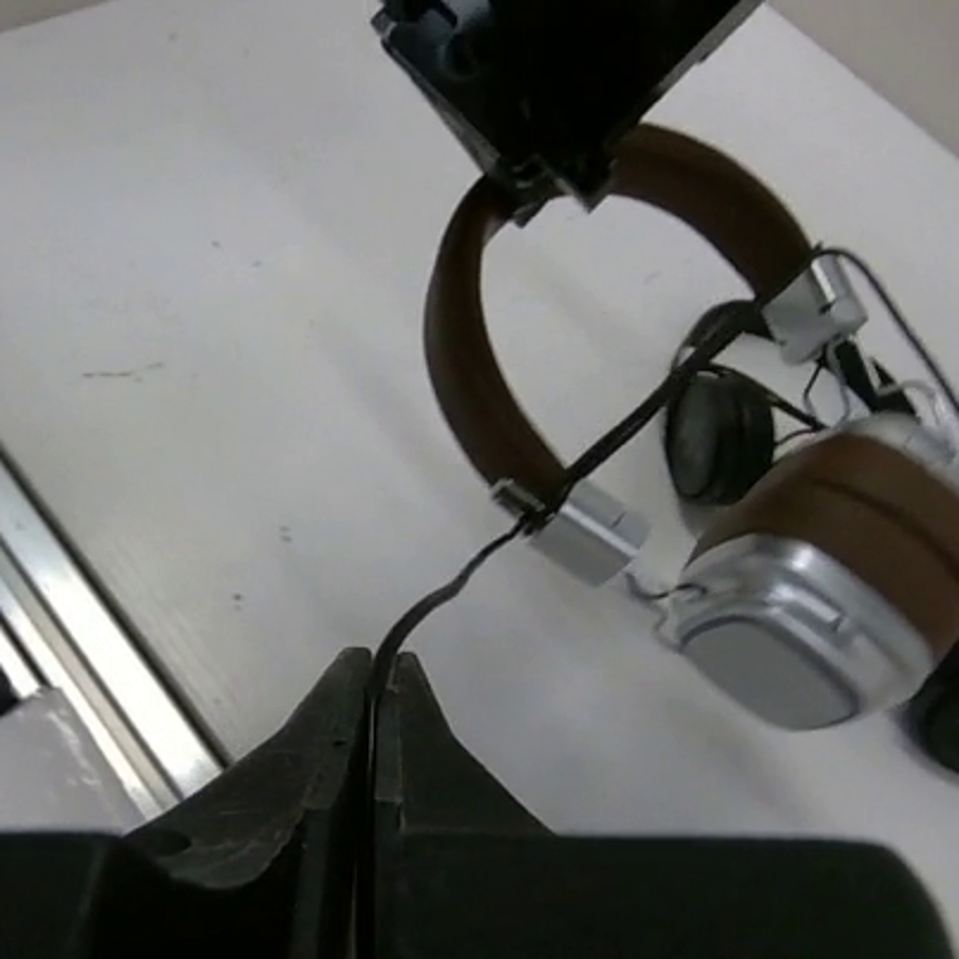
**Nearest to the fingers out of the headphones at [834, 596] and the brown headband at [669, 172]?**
headphones

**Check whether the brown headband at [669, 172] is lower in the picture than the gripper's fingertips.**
no

